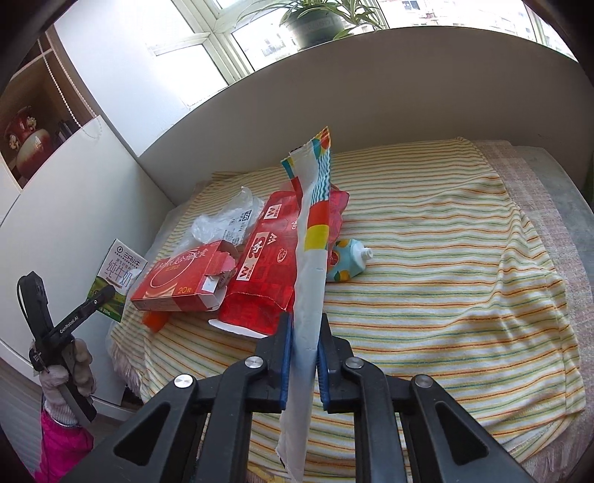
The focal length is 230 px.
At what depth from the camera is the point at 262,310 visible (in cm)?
17.1

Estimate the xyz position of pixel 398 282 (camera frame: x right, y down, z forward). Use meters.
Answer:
(0.076, 0.019, 0.164)

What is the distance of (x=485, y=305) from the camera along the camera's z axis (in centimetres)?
11.4

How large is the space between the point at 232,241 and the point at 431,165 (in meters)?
0.257

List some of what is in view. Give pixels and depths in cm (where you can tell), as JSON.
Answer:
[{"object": "pink sleeve", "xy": [63, 446]}, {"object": "small pale-blue tube", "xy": [346, 262], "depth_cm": 18.8}]

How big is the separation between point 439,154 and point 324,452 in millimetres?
335

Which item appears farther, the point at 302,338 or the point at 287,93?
the point at 287,93

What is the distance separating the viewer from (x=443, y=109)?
0.239 m

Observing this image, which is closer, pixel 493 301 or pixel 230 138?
pixel 493 301

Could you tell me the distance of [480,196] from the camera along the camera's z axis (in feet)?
0.565

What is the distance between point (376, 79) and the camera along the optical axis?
0.797ft

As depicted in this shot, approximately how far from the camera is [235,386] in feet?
0.207

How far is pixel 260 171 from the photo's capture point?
1.321 ft

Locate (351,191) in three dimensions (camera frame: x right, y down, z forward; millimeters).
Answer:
(63, -79, 259)

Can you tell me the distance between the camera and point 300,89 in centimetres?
28.9

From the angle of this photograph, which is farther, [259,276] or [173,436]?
[259,276]

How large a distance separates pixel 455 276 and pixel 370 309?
0.072 m

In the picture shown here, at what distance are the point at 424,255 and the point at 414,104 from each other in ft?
0.826
